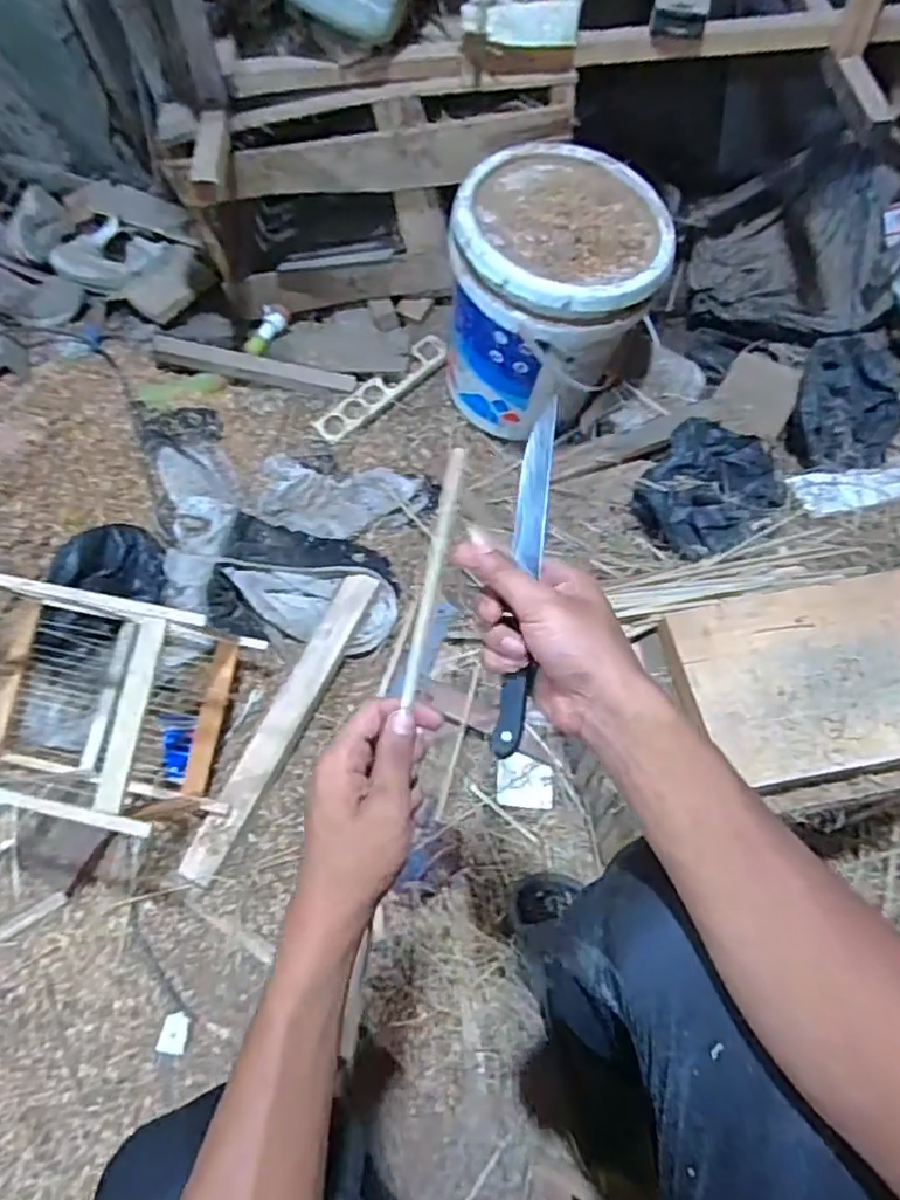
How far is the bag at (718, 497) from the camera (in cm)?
113.7
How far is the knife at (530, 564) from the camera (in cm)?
44.7
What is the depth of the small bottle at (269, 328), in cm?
132.7
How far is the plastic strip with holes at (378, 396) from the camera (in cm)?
128.7
